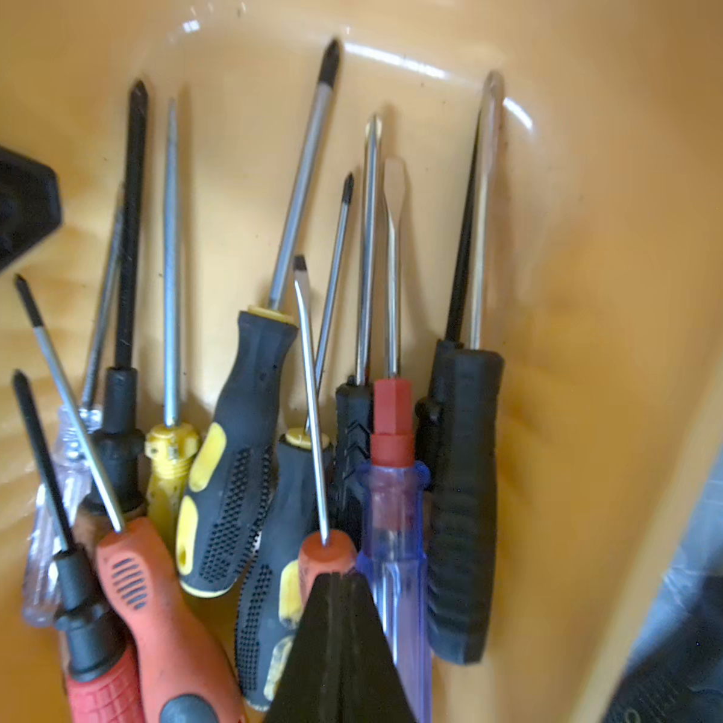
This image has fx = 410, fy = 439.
Estimate how far the screwdriver at (229, 478) sits to the left or right of the gripper tips. Left 1.1 inches.
Determine the axial distance between the fingertips and the screwdriver at (229, 478). Approximately 1.1 inches.
